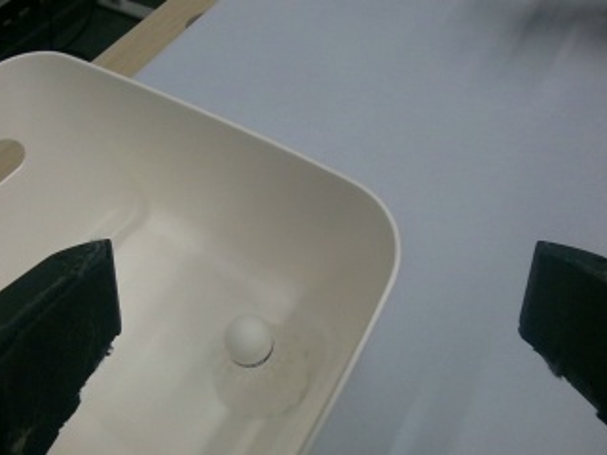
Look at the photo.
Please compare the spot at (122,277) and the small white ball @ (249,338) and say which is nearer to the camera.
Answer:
The small white ball @ (249,338)
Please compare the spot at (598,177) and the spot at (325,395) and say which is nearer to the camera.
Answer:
The spot at (325,395)
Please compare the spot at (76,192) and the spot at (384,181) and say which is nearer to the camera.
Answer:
The spot at (76,192)
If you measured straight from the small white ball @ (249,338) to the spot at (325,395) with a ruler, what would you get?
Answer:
7.2 centimetres
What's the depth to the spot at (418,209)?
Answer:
34.8 centimetres
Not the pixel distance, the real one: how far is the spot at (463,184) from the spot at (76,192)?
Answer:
31.8 centimetres
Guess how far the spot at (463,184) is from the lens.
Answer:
35.9 centimetres
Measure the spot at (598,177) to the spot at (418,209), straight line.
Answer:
15.5 centimetres
